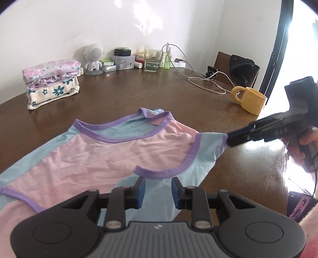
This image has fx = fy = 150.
What is the depth value of the dark wooden table at x=138, y=91, in centimeters? Just the number.
44.8
I'm trying to tell which is farther from the camera, the yellow mug at x=250, y=99 or pixel x=62, y=99.
yellow mug at x=250, y=99
I need the actual distance from the yellow mug at x=250, y=99 to the dark wooden table at x=138, y=91, not the on-screen one. Answer in centimeters. Just the number.
39.6
depth of pixel x=202, y=25
Answer in centimeters. Just the number.
102.8
Say which is nearer to the lens: pixel x=61, y=70 or pixel x=227, y=107.
pixel x=61, y=70
From where the camera stands, is pixel x=211, y=33 or pixel x=134, y=226 closer?
pixel x=134, y=226
